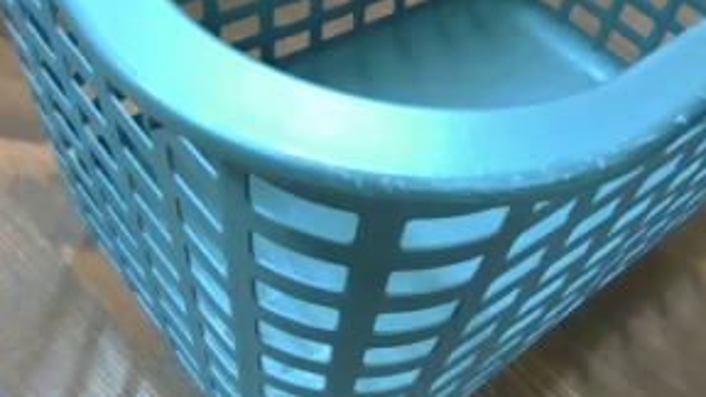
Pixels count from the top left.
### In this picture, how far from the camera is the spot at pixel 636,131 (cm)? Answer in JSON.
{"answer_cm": 13.3}

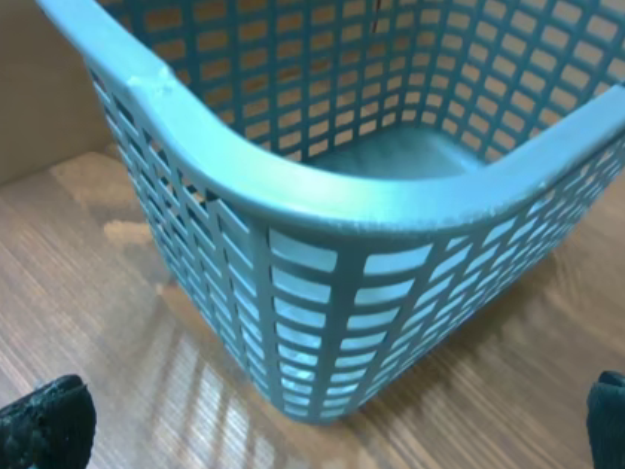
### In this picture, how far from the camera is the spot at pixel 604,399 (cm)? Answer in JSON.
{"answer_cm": 8.4}

